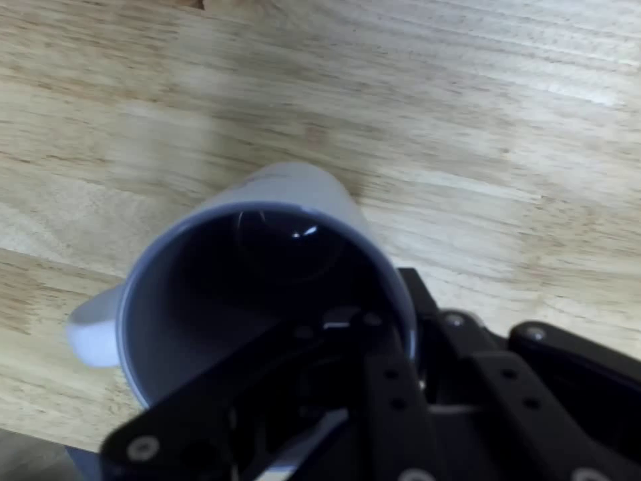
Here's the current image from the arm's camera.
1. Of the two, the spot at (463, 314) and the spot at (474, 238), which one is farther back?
spot at (474, 238)
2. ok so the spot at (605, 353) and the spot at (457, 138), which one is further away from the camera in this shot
spot at (457, 138)
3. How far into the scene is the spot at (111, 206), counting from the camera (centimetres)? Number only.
27.3
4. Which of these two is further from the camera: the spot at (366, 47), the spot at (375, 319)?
spot at (366, 47)
